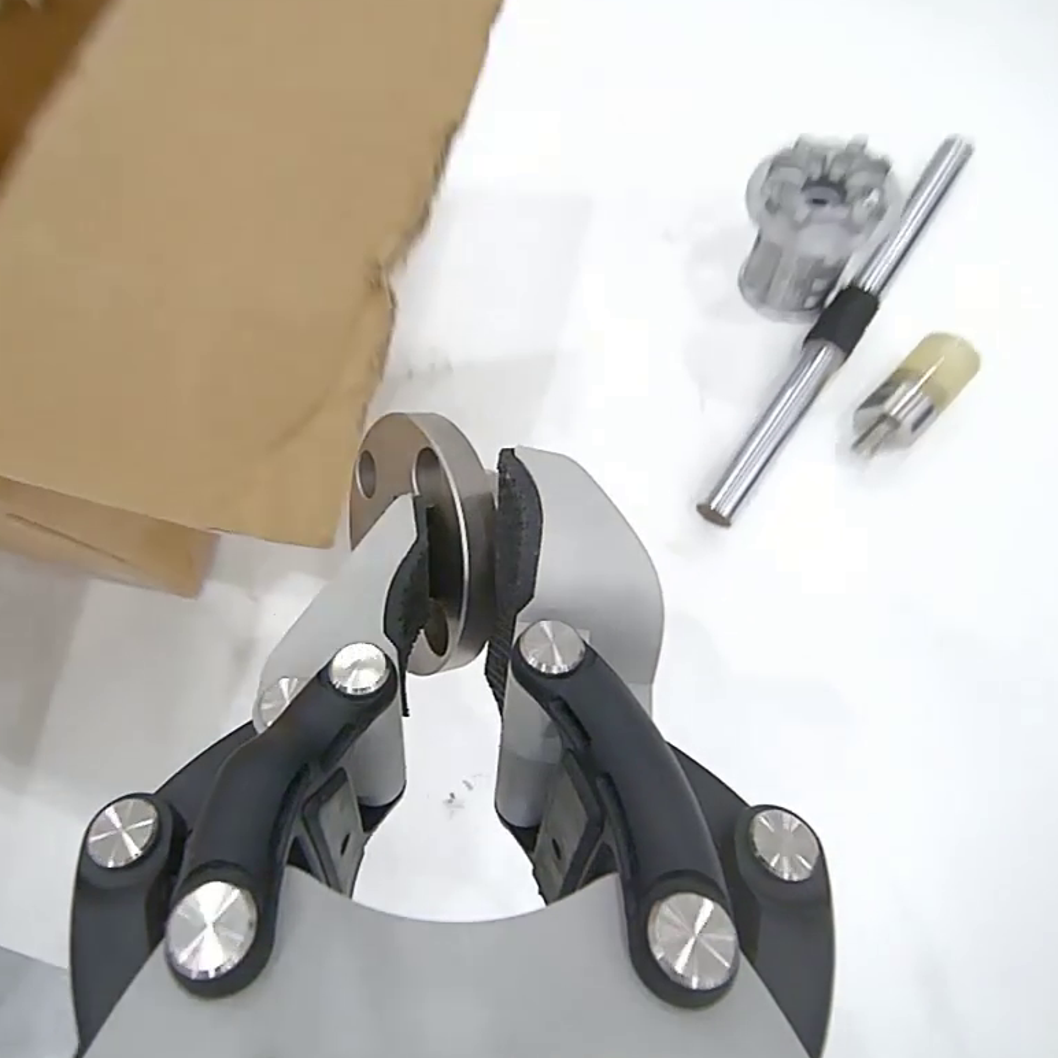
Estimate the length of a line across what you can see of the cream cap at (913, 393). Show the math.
Physical size ≈ 6.1 cm
Opposite edges: (857, 452), (965, 341)
Size in the image = sqrt((965 - 857)^2 + (452 - 341)^2) = 155 px
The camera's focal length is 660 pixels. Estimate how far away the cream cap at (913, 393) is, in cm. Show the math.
Depth = focal length * physical size / size in the image = 660 * 6.1 / 155 = 26.0 cm
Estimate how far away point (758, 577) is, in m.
0.260
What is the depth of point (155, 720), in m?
0.290
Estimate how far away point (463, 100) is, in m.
0.217
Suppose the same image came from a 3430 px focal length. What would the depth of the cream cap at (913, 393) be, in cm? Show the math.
Depth = focal length * physical size / size in the image = 3430 * 6.1 / 155 = 135.0 cm
